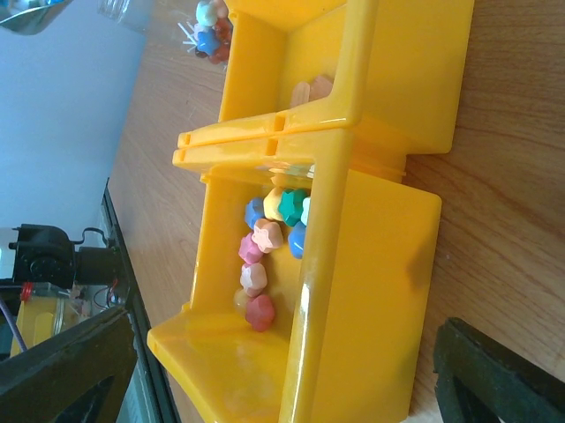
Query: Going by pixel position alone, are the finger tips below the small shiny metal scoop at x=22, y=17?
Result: yes
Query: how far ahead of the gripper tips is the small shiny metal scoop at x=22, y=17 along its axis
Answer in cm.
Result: around 26.7 centimeters
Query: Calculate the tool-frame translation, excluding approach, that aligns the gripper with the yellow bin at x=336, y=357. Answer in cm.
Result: right by 1.7 centimeters, down by 2.4 centimeters
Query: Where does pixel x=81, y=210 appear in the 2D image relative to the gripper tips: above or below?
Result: above
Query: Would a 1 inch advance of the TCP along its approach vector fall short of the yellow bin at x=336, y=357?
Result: no
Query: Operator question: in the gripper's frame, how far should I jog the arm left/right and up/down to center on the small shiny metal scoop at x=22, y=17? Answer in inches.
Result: left by 9.2 inches, up by 3.7 inches
